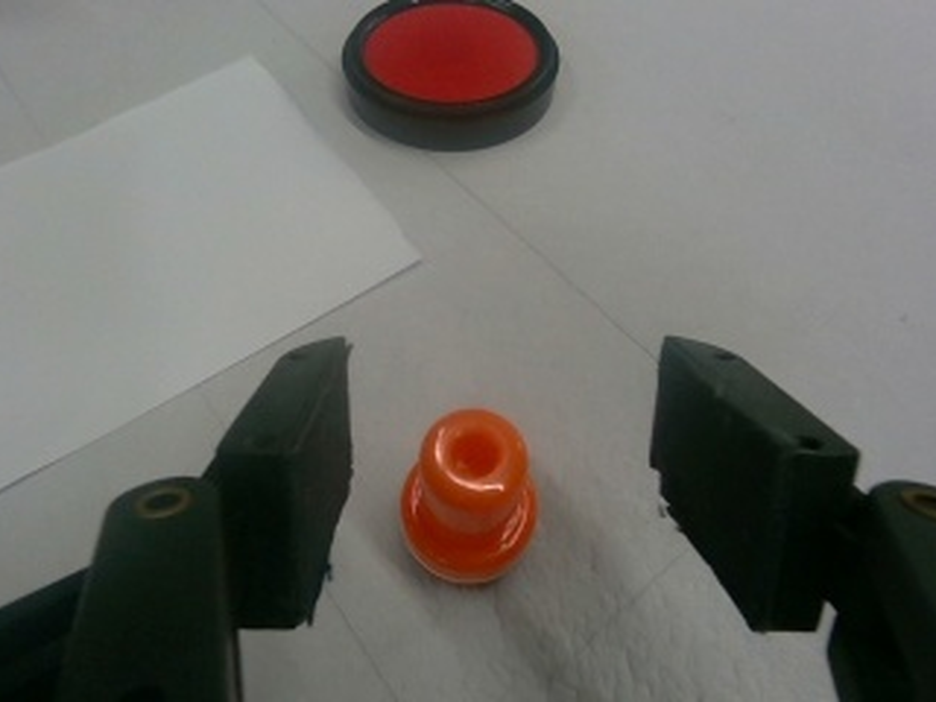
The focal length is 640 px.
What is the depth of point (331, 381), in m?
0.09
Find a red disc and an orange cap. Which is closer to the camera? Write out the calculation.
Red disc: pixel (448, 51), depth ≈ 20.3 cm
Orange cap: pixel (466, 498), depth ≈ 10.0 cm
Depths: 10.0 < 20.3
Closer to the camera: orange cap
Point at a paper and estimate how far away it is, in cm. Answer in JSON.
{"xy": [62, 288], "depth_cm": 16.6}
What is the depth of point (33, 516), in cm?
13.4
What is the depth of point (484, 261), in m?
0.17
